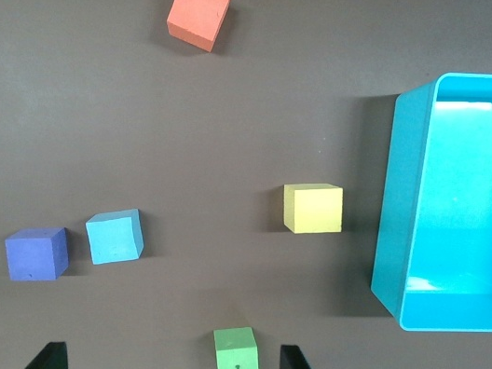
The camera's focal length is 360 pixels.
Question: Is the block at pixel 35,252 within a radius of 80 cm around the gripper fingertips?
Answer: yep

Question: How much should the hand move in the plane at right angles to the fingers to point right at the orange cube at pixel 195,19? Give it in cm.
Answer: right: 0.7, up: 27.0

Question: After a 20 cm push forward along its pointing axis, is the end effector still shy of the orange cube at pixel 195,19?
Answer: yep

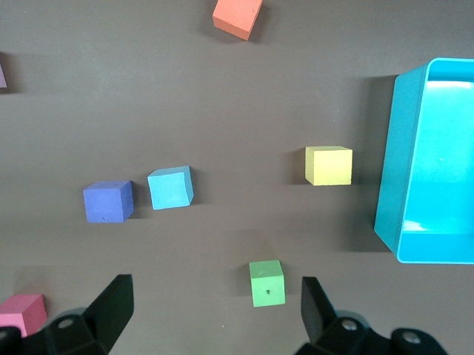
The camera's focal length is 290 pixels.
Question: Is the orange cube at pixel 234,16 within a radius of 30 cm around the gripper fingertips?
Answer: nope

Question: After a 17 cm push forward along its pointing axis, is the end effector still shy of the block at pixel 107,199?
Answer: yep

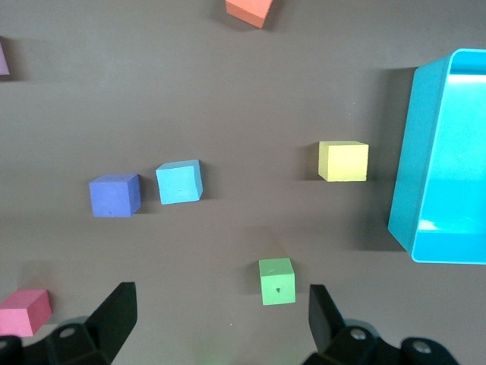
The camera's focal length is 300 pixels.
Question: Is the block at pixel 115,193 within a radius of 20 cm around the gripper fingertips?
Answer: nope

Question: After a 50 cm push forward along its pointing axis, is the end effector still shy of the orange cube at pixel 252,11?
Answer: nope

